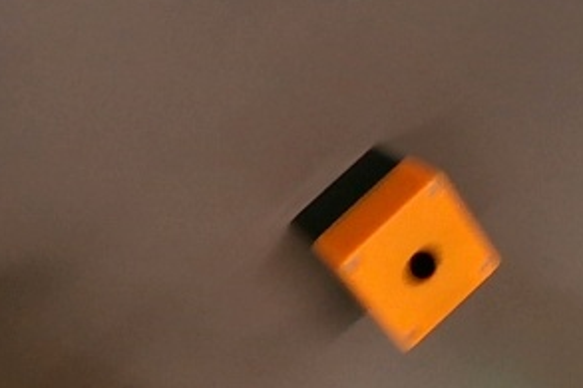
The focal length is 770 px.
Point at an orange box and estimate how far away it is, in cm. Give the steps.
Location: (392, 227)
Edge pixels: (343, 173), (458, 303)
Span in the image = sqrt((458 - 343)^2 + (303 - 173)^2) = 174 px
True span ≈ 9.8 cm
Distance from the camera = focal length * true span / span in the image = 770 * 9.8 / 174 = 43.4 cm
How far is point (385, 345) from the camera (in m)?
0.51
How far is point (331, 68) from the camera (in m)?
0.44
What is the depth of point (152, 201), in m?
0.42
